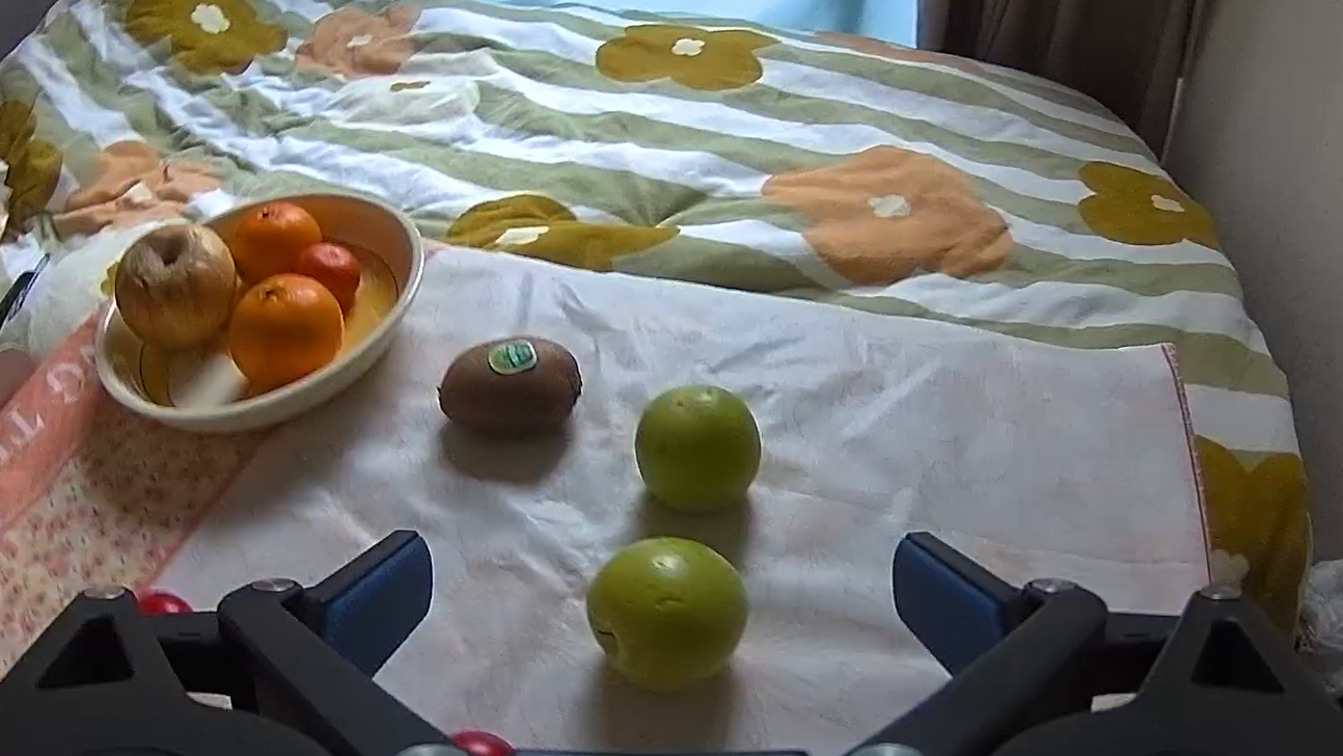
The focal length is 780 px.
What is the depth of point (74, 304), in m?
0.683
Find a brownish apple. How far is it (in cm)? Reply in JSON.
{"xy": [175, 285], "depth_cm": 34.8}
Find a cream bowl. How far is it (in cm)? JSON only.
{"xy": [399, 259], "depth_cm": 42.3}
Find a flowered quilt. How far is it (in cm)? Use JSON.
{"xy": [751, 134], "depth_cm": 96.0}
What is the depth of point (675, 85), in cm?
105.2
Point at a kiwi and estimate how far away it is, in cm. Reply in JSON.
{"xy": [510, 386], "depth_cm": 33.7}
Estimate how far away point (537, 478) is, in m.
0.336
